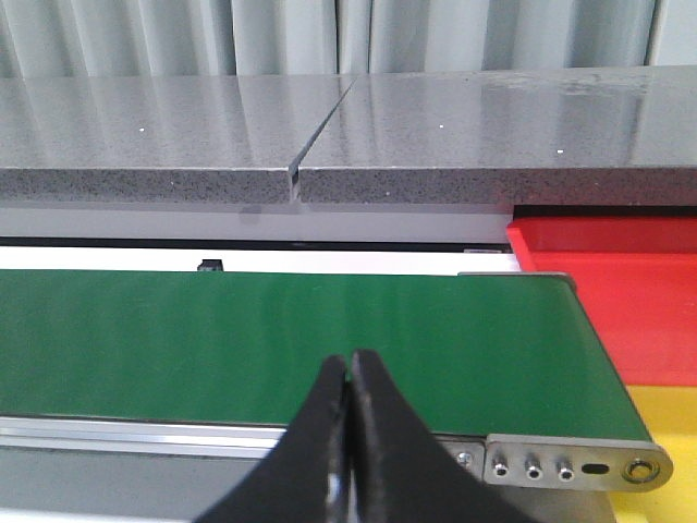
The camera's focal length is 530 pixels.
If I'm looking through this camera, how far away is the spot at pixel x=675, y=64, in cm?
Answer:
Approximately 100.7 cm.
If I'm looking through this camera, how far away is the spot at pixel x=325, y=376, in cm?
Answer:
Approximately 10.0 cm.
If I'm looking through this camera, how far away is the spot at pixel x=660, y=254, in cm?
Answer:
Approximately 53.4 cm.
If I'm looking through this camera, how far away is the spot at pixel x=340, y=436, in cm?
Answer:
Approximately 8.2 cm.
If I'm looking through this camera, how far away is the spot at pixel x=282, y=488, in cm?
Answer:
Approximately 6.7 cm.
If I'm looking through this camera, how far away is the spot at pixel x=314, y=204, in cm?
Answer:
Approximately 55.2 cm.
